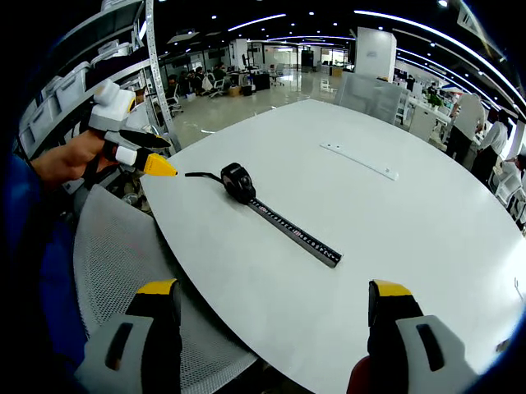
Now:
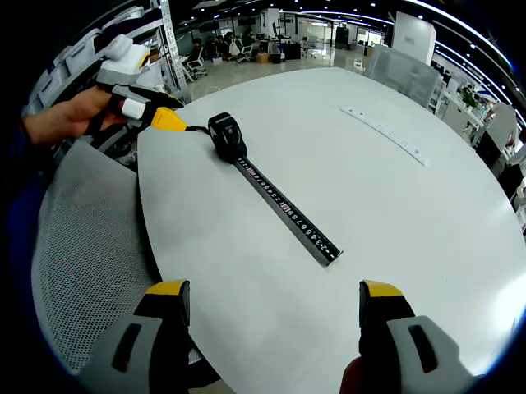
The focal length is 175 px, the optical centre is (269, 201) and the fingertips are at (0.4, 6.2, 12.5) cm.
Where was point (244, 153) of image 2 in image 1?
[254, 194]
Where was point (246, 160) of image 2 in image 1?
[257, 200]
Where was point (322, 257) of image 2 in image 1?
[329, 261]
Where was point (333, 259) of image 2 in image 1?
[338, 261]
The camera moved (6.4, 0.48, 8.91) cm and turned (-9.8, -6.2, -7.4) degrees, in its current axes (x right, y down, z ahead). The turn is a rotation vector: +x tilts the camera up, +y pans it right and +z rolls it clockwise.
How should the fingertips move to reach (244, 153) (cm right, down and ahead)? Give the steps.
In image 1: (254, 194)
Lens distortion: small
With the camera's turn undone = (254, 194) rotated by (9.8, 6.2, 7.4) degrees = (276, 163)
Shift in x = 276 - 244 = 32 px
Pixels from centre = 276 - 269 = 7 px
Depth = (focal length * move right - pixels from centre * move ahead) / shift = (175 * 6.4 - 7 * 8.91) / 32 = (1120 - 62.37) / 32 = 1057.63 / 32 = 33.1 cm
Right of the camera: about -4.8 cm
Down from the camera: about -9.5 cm
From the fingertips = (right, down, depth) - fingertips = (-4.8, -9.5, 33.1) - (0.4, 6.2, 12.5) = (-5.2, -15.7, 20.6) cm
If I closed now, would that point be between the fingertips? no
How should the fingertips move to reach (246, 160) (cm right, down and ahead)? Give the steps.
In image 1: (257, 200)
Lens distortion: small
With the camera's turn undone = (257, 200) rotated by (9.8, 6.2, 7.4) degrees = (278, 169)
Shift in x = 278 - 246 = 32 px
Pixels from centre = 278 - 269 = 9 px
Depth = (focal length * move right - pixels from centre * move ahead) / shift = (175 * 6.4 - 9 * 8.91) / 32 = (1120 - 80.19) / 32 = 1039.81 / 32 = 32.5 cm
Right of the camera: about -4.4 cm
Down from the camera: about -7.8 cm
From the fingertips = (right, down, depth) - fingertips = (-4.4, -7.8, 32.5) - (0.4, 6.2, 12.5) = (-4.8, -14.0, 20.0) cm
If I closed now, would that point be between the fingertips? no
